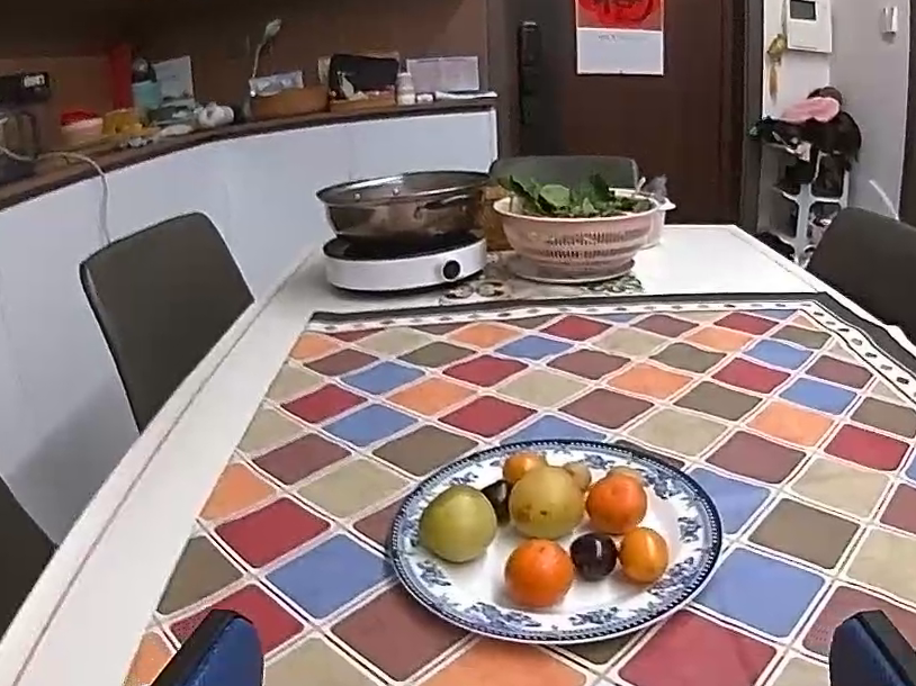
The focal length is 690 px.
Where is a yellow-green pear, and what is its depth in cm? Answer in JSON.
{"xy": [544, 503], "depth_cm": 43.8}
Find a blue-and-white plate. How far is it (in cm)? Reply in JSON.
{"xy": [673, 596], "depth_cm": 39.1}
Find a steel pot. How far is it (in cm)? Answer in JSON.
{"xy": [403, 231], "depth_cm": 92.8}
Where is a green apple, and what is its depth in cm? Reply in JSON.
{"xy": [456, 523], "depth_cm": 42.0}
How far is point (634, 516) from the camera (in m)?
0.450
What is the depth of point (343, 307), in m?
0.923
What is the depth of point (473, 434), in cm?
59.8
